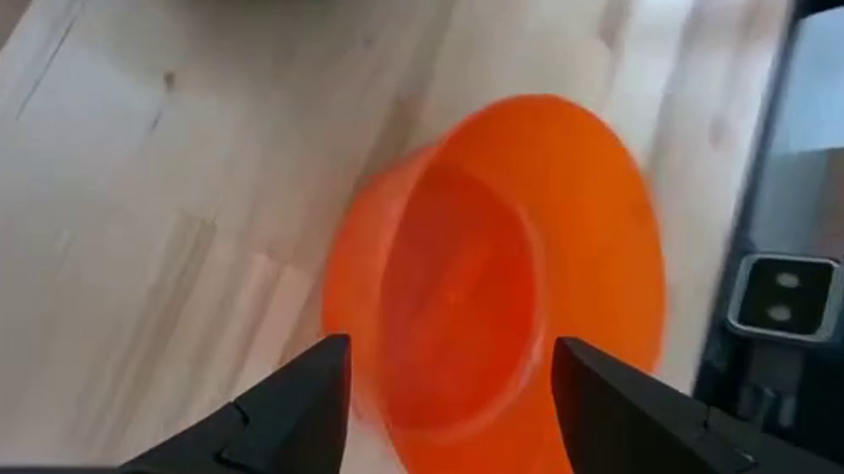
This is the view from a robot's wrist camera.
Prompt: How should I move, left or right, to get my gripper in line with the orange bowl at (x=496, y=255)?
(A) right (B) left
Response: A

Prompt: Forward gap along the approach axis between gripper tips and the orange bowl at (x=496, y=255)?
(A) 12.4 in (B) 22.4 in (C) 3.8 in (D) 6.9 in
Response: C

